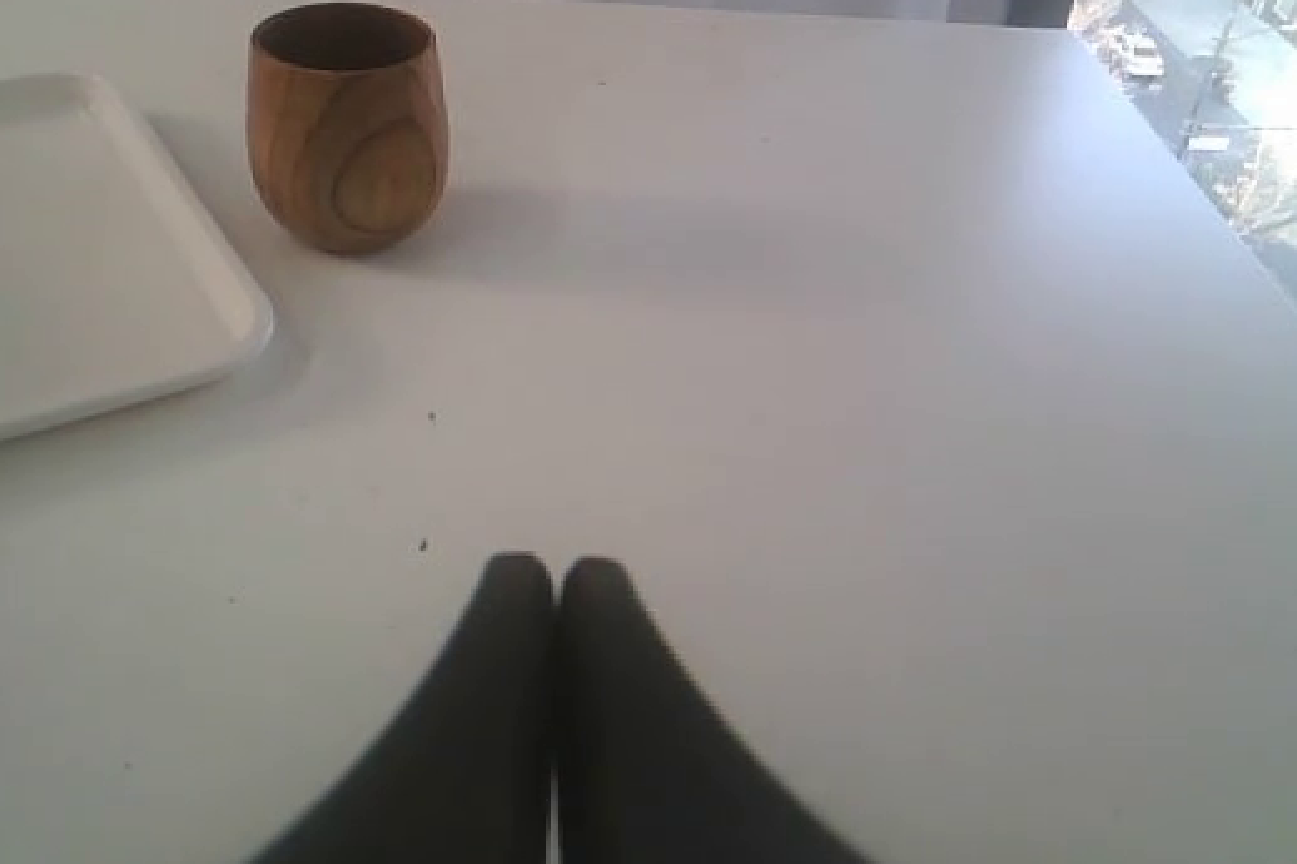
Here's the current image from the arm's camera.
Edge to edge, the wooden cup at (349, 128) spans 7.8 cm.
